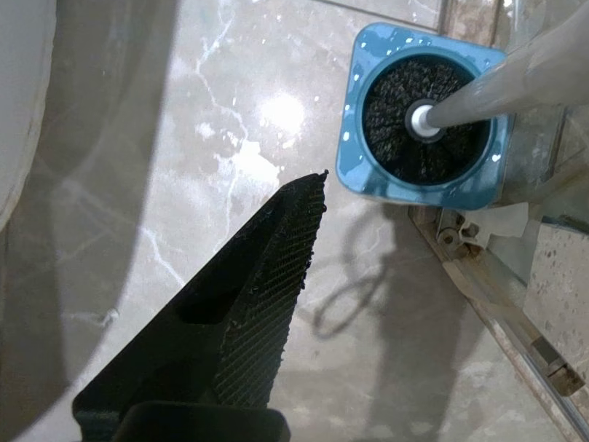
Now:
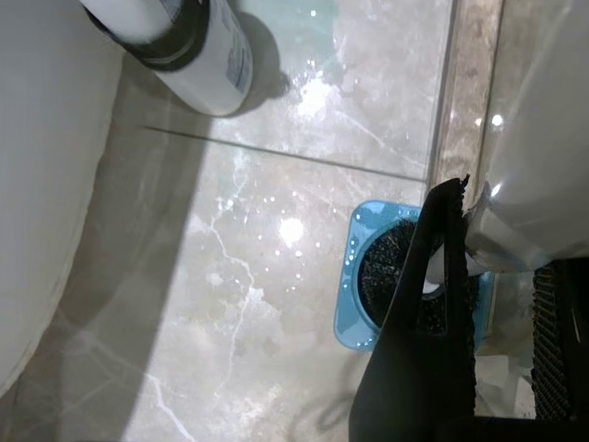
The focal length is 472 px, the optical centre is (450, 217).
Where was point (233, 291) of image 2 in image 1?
[225, 144]
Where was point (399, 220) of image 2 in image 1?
[410, 49]
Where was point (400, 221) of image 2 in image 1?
[411, 50]
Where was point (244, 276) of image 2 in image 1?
[237, 128]
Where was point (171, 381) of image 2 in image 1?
[167, 235]
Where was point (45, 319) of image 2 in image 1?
[24, 165]
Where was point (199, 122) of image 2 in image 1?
out of view
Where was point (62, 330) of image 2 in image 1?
[45, 179]
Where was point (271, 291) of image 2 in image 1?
[268, 146]
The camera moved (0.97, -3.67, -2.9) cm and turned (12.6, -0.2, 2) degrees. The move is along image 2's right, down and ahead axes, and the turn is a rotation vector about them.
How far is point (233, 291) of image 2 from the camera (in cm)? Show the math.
Match in image 1: (225, 144)
Lens distortion: small
Corrected for the turn = (225, 144) rotated by (-12.6, 0.2, -2) degrees = (228, 256)
Parallax in y = 256 - 291 = -35 px
Pixels from centre = 256 - 217 = 39 px
Depth = (focal length * move down - pixels from centre * move ahead) / parallax = (472 * (-3.67) - 39 * (-2.9)) / (-35) = (-1732.24 - (-113.1)) / (-35) = -1619.14 / (-35) = 46.3 cm
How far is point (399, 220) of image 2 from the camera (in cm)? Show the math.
Match in image 1: (410, 49)
Lens distortion: small
Corrected for the turn = (410, 49) rotated by (-12.6, 0.2, -2) degrees = (410, 160)
Parallax in y = 160 - 220 = -60 px
Pixels from centre = 160 - 217 = -57 px
Depth = (focal length * move down - pixels from centre * move ahead) / parallax = (472 * (-3.67) - (-57) * (-2.9)) / (-60) = (-1732.24 - 165.3) / (-60) = -1897.54 / (-60) = 31.6 cm
